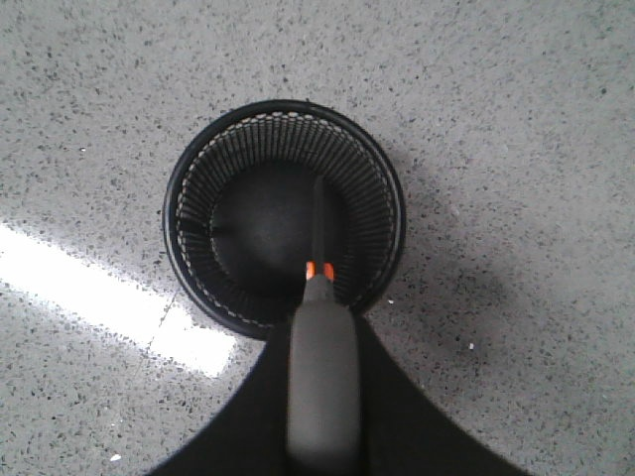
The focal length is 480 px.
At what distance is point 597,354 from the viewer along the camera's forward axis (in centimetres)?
29.5

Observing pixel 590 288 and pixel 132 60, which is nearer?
pixel 132 60

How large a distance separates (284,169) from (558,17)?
0.20 m

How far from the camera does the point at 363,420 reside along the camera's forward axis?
0.07 metres

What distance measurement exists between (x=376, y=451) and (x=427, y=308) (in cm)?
22.8

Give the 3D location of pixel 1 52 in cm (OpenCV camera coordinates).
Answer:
(-17.5, -9.6, 26.7)

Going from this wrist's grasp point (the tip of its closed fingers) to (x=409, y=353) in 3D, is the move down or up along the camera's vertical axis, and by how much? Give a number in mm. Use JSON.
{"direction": "down", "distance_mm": 41}

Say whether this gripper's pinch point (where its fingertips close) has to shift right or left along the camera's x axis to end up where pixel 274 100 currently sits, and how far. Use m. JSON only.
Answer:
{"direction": "left", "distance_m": 0.019}

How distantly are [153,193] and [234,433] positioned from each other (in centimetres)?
22.1

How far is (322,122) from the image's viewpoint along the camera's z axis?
7.62 inches

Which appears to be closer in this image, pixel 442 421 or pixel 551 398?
pixel 442 421

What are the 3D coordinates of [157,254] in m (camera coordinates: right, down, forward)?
(-0.090, 0.015, 0.268)

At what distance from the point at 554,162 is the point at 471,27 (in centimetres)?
9.8

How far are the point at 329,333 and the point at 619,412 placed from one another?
0.961 feet

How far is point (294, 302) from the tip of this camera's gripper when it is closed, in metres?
0.14

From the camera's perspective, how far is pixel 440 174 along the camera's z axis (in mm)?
294

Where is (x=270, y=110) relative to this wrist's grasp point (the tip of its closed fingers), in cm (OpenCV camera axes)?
(-2.0, -7.7, 7.0)

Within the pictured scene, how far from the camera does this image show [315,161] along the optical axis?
0.25 metres

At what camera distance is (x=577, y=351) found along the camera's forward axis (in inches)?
11.58

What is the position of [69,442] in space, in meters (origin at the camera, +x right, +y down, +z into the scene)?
(-0.131, 0.112, 0.255)

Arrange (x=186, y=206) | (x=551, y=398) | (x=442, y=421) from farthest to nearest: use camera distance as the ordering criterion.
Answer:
(x=551, y=398)
(x=186, y=206)
(x=442, y=421)

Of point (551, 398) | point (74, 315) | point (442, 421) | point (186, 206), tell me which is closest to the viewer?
point (442, 421)

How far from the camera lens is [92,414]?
0.844ft

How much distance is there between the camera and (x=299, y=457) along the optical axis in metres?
0.07

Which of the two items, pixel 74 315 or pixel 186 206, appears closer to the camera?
pixel 186 206

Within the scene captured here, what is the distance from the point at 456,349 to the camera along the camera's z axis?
285 mm

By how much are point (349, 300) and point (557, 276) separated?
0.17m
